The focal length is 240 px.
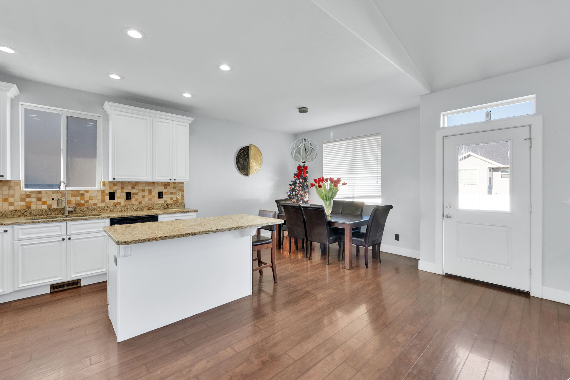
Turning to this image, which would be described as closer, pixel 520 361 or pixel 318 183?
pixel 520 361

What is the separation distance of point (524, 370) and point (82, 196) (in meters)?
5.03

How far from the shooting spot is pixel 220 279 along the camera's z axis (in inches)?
100

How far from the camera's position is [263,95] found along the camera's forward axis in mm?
3718

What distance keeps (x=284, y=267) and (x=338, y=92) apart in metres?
2.78

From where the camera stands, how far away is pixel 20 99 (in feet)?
10.1

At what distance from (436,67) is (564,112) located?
55.1 inches

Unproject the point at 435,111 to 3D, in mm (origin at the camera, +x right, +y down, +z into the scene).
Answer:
(2209, -1146, 3633)

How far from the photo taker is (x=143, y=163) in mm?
3697

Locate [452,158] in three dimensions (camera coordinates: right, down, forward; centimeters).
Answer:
(235, -44, 345)

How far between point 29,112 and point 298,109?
3.82m

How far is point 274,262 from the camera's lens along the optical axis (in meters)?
3.21

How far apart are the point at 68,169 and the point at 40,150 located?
0.36 metres

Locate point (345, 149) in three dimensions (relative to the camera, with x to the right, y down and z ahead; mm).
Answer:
(1369, -916, 5588)

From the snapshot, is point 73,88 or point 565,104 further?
point 73,88

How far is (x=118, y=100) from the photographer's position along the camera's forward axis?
3.79 m

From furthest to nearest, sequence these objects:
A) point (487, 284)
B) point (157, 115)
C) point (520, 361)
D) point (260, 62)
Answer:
point (157, 115), point (487, 284), point (260, 62), point (520, 361)

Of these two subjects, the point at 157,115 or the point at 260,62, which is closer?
the point at 260,62

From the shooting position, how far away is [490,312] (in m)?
2.47

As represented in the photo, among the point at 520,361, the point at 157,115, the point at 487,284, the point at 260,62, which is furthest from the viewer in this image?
the point at 157,115

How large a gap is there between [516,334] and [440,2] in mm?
2933

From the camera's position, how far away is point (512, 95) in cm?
302

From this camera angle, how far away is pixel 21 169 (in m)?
3.07
